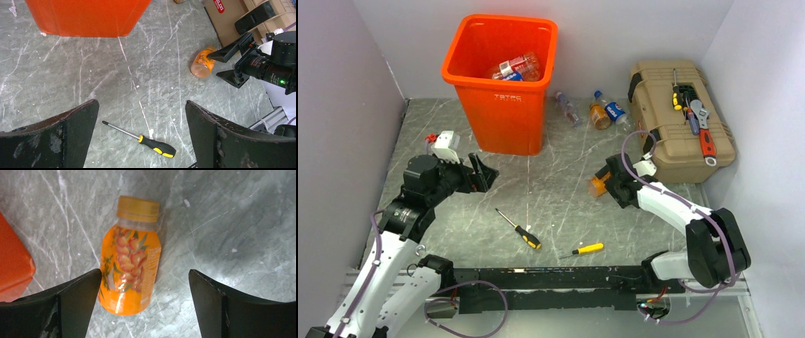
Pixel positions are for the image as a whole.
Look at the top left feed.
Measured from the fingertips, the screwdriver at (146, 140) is 248 millimetres away.
